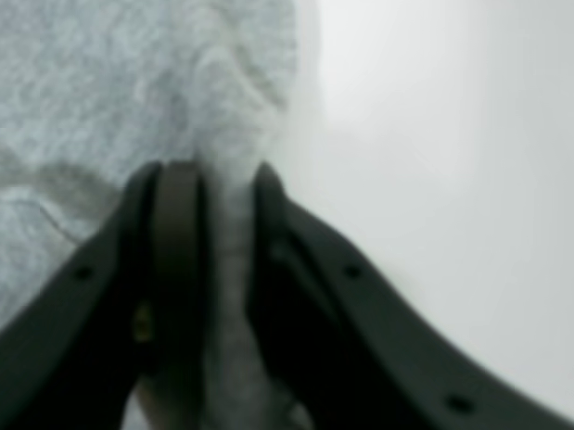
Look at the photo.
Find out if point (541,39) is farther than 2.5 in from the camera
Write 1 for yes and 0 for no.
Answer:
1
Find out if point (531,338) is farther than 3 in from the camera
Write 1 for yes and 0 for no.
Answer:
1
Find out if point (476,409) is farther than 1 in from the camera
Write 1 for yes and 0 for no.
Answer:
1
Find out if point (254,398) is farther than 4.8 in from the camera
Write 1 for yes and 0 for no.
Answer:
0
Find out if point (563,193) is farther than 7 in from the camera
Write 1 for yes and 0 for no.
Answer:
0
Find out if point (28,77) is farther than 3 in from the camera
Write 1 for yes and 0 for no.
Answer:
1
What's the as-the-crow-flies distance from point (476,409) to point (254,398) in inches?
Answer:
1.7 in
